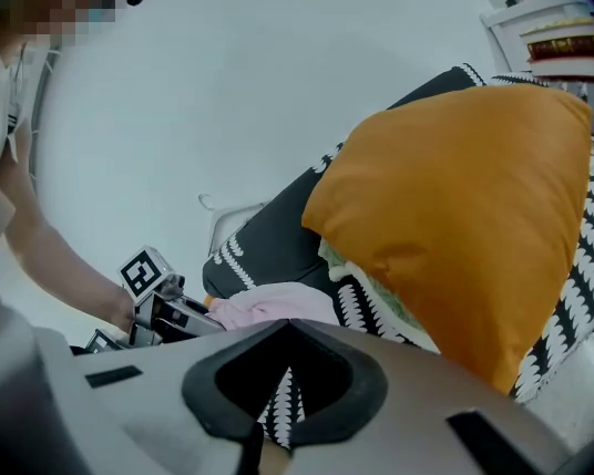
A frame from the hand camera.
How far away from the viewer does point x=406, y=267 sit, in inches?
Answer:
6.0in
distance from point x=393, y=331 to point x=222, y=267, in inches?
Answer:
27.2in
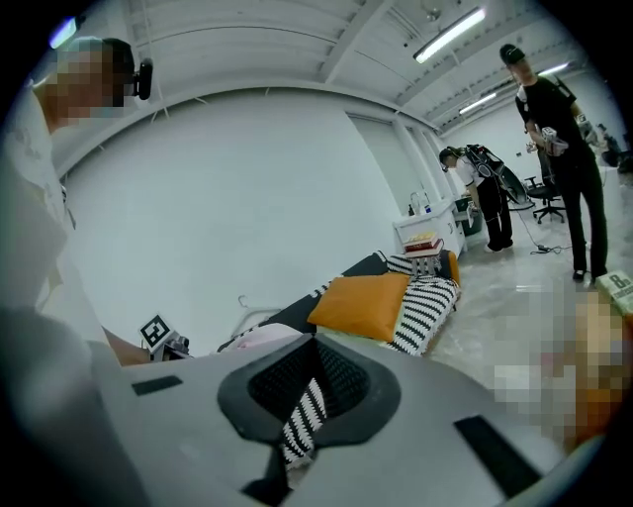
How far away from the viewer does point x=453, y=282 sit, in inches?
Answer:
31.1in
distance from point x=380, y=270 to point x=400, y=168, in inches?
Answer:
80.9in
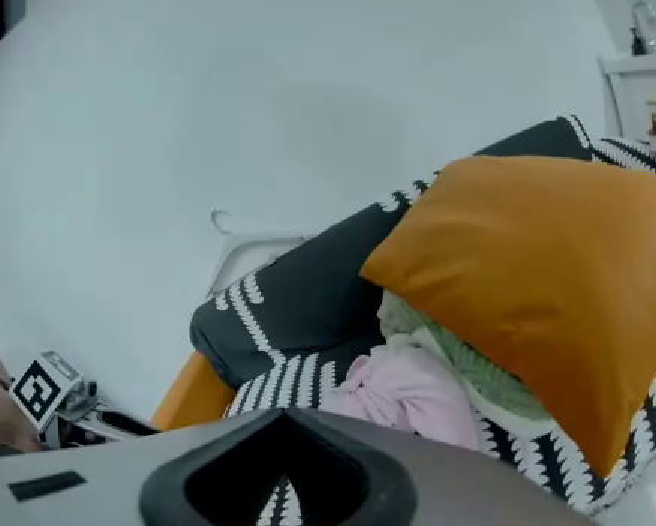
How far away from the viewer does point x=143, y=101 sit, in inches?
Answer:
19.5in
distance from point x=177, y=309 to point x=143, y=101, in inches?
Answer:
28.8in
